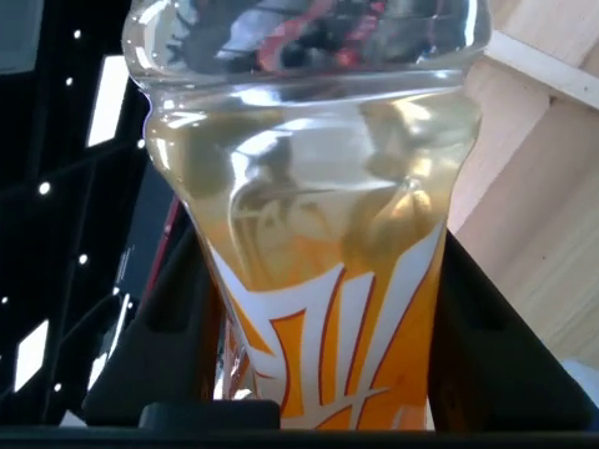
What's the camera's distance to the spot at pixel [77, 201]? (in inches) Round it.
125 inches

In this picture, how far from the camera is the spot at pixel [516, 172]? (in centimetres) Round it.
42 centimetres

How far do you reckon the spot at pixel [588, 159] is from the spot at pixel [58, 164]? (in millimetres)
3246 millimetres

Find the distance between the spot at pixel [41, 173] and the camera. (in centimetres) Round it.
280 centimetres

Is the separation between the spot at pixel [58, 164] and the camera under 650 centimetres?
yep

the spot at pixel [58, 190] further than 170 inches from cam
nope

